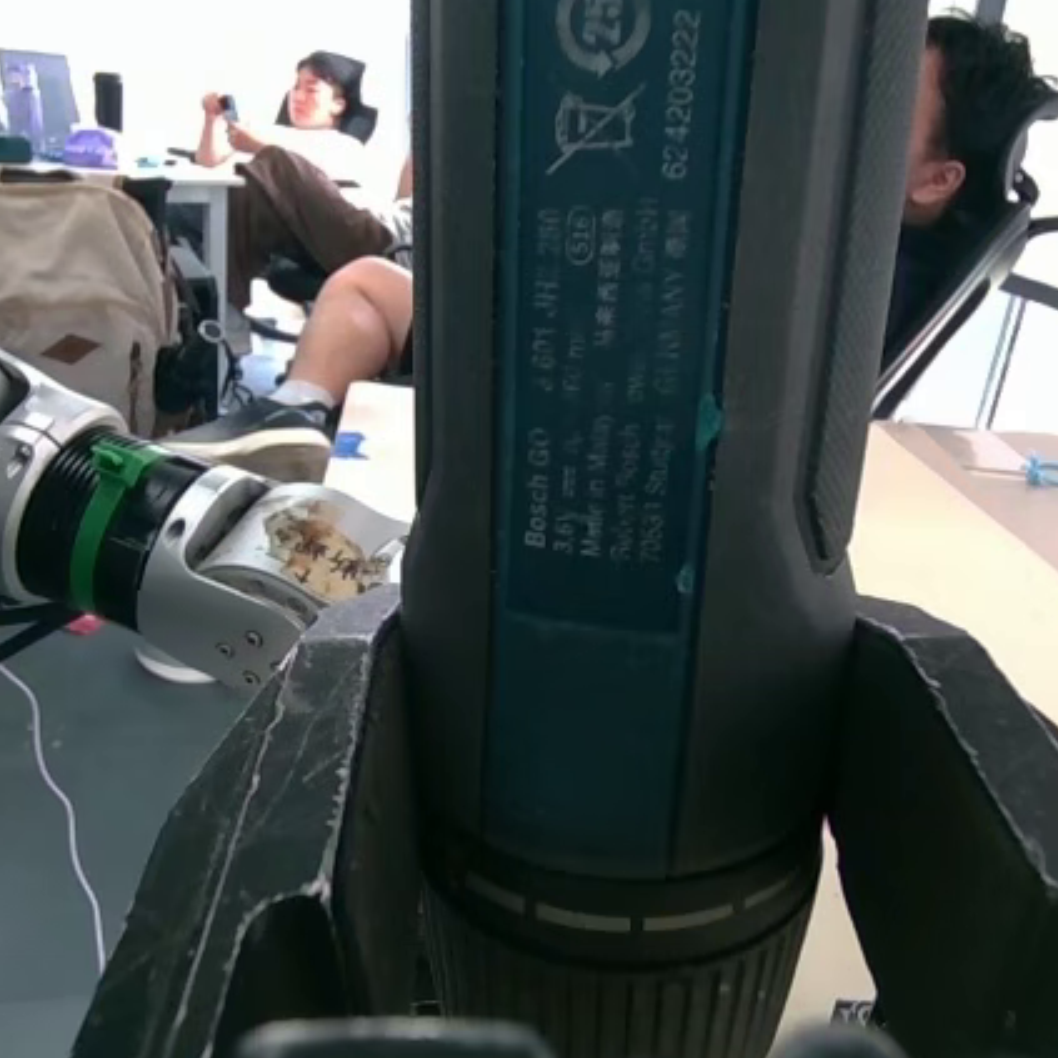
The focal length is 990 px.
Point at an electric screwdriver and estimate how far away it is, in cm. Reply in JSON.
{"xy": [664, 146], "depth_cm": 6.1}
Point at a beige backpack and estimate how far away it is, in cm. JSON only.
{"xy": [48, 271], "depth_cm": 115.2}
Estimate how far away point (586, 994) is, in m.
0.079
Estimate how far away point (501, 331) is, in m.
0.066
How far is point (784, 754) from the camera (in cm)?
7.7
